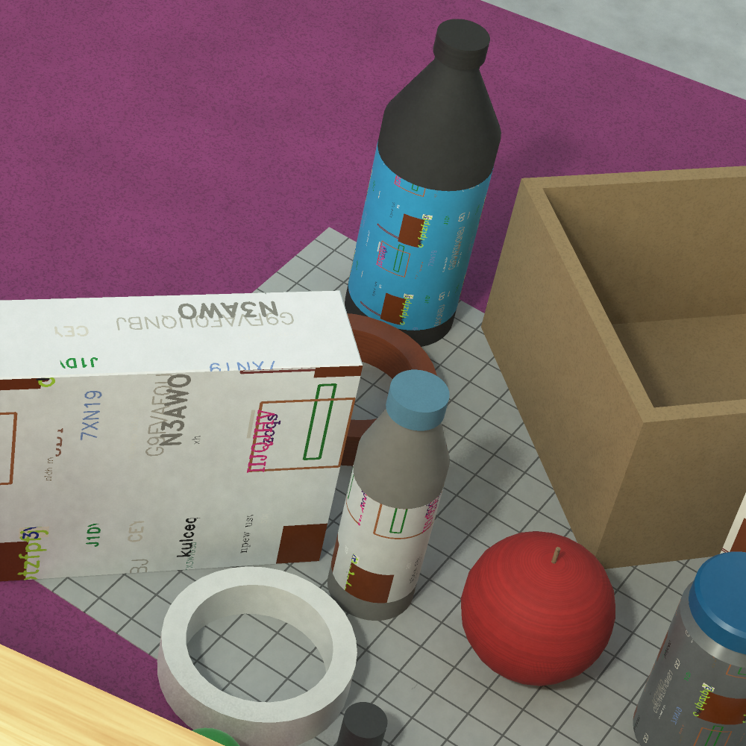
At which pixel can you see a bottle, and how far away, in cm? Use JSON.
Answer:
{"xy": [392, 500], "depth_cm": 107.6}

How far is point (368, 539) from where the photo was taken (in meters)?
1.100

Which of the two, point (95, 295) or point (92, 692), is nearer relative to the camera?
point (92, 692)

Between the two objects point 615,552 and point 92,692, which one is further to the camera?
point 615,552

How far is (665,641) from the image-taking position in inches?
42.04

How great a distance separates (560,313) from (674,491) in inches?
4.81

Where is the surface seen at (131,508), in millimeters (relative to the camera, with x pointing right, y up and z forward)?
(-125, -70, 1100)

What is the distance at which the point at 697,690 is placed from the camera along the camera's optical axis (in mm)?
1049

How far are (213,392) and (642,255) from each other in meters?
0.361

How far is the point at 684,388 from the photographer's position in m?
1.311

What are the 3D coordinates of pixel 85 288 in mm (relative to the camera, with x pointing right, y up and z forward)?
(-175, 52, 1292)

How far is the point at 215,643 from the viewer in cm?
111.3

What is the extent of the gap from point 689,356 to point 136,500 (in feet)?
1.331

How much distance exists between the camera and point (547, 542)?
1103 millimetres

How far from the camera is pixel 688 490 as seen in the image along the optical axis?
45.85 inches

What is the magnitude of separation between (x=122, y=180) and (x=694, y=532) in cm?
44.0

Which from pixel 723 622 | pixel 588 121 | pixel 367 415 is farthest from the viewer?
pixel 588 121

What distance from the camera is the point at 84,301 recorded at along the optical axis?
1060mm
